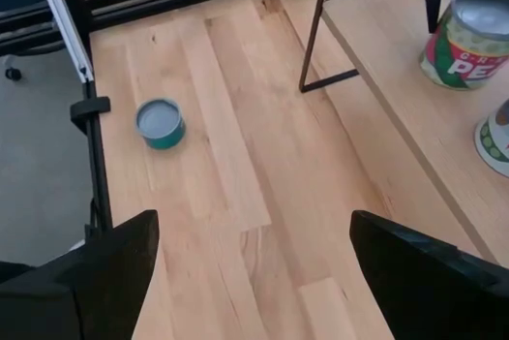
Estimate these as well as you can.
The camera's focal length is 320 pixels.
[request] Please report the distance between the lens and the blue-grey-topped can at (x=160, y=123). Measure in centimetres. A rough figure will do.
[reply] Roughly 43 cm.
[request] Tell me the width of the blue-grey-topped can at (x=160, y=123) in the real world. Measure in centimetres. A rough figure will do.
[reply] Roughly 6 cm.
